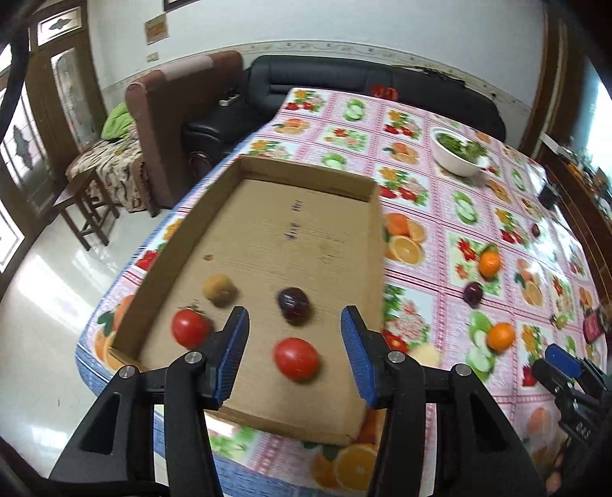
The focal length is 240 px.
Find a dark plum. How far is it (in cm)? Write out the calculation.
Pixel: (292, 301)
Endpoints: (281, 312), (309, 300)
Size in the image = √((309 - 281)² + (312 - 300)²) = 30 px
Actual size ≈ 2.6 cm
Distance = focal length · actual size / size in the image = 240 · 2.6 / 30 = 20.8 cm
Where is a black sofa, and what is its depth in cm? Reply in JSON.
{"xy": [344, 80], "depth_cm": 116.9}
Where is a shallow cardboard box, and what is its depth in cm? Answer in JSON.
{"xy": [375, 244], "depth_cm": 24.1}
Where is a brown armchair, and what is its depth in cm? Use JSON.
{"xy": [172, 111], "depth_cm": 101.4}
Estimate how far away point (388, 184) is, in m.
0.35
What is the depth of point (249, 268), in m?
0.24
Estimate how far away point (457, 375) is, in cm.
6.0
